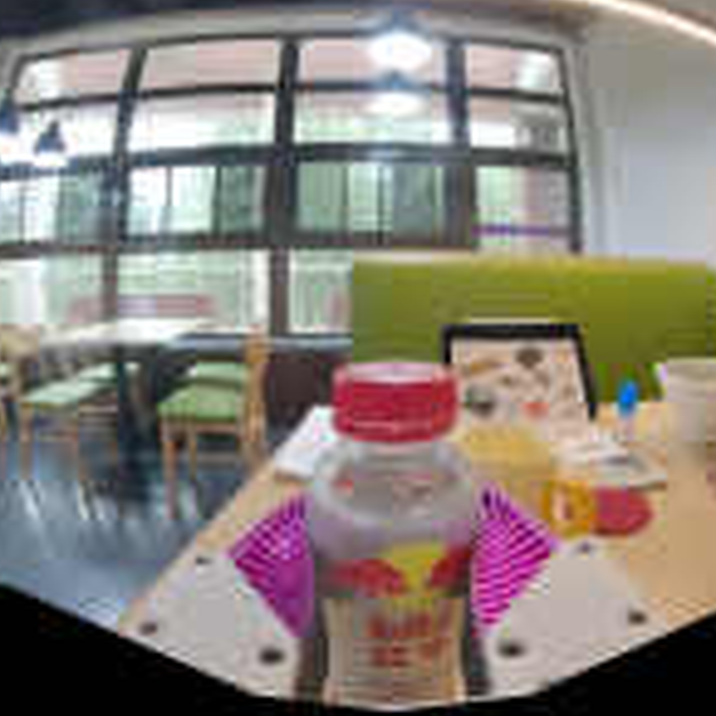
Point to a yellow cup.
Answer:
(x=517, y=468)
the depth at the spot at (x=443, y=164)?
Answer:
288.1 cm
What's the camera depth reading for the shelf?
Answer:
not in view
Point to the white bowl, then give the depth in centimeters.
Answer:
(x=713, y=394), 38.2 cm
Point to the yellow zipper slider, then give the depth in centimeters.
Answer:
not in the image
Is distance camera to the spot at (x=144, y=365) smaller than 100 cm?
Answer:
no
